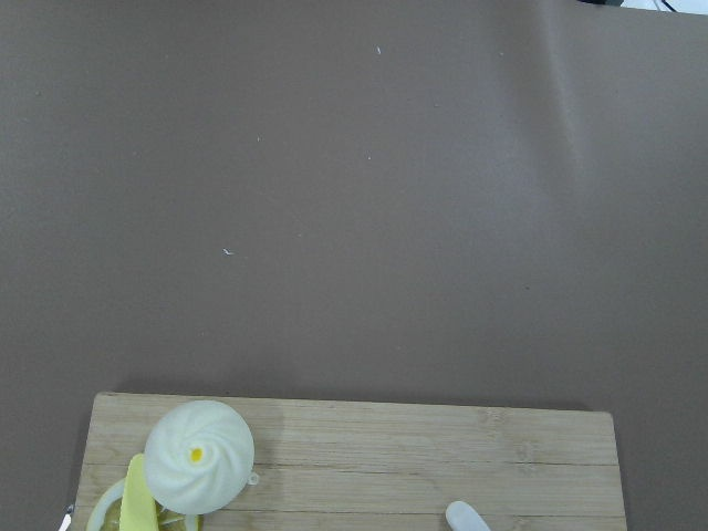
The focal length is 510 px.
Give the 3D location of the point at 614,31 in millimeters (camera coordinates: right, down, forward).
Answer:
(239, -218, 471)

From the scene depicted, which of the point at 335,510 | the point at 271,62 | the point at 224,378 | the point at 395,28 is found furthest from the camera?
the point at 395,28

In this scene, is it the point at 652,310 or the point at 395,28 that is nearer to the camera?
the point at 652,310

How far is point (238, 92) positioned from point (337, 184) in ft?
0.351

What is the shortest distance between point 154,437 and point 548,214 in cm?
31.3

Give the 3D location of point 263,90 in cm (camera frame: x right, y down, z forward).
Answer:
(-7.0, -13.9, 40.0)

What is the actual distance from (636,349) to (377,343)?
189mm

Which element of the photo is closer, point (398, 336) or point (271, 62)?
point (398, 336)

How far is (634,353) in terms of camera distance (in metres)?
0.369

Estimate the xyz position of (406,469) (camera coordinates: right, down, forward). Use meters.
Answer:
(0.031, 0.120, 0.306)

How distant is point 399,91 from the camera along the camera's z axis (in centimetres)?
41.6

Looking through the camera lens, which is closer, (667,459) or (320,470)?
(320,470)

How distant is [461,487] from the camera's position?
30.7 centimetres

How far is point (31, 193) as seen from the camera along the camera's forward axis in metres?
0.348

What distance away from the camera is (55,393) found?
1.014 feet

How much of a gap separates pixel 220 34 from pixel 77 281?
22.3 cm

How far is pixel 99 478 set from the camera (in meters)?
0.284

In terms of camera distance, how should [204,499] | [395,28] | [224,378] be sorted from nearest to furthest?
[204,499], [224,378], [395,28]

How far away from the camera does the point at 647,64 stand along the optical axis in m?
0.463

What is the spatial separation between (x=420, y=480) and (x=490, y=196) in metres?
0.213

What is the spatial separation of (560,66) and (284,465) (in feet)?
1.291

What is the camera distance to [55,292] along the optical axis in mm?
329

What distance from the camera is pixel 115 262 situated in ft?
1.117
